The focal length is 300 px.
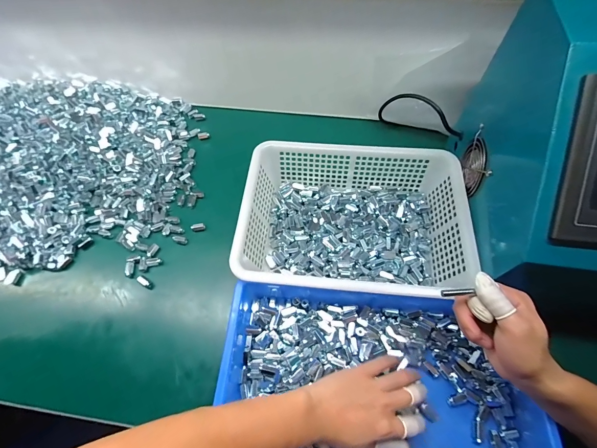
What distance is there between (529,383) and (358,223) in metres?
0.290

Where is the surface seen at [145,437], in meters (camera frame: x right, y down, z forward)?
(-0.117, 0.163, 0.231)

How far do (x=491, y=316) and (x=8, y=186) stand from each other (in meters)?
0.719

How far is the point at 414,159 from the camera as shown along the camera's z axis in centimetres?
48.0

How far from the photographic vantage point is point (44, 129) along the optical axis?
576 mm

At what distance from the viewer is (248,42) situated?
560 mm

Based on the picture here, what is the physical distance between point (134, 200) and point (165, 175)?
0.229ft

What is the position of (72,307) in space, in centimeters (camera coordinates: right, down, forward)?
(-34.3, 12.7, 45.9)

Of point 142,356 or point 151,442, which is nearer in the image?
point 151,442

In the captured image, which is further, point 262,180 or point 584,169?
point 262,180

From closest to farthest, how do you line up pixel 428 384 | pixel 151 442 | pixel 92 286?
pixel 151 442 → pixel 428 384 → pixel 92 286

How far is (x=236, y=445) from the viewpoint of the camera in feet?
0.872

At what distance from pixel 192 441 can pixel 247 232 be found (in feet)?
0.811

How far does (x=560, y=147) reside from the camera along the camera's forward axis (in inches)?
10.98

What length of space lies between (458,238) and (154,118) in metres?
0.597

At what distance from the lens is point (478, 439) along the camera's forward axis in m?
0.358

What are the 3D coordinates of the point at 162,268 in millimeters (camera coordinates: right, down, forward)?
(-218, 71, 484)

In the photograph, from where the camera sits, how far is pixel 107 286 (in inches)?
18.58

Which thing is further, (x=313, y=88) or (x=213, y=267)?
(x=313, y=88)

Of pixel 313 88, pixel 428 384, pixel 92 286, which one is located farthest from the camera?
pixel 313 88

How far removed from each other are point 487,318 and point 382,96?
401mm

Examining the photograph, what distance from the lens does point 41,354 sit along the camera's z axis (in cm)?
42.8

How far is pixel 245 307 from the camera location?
1.430ft
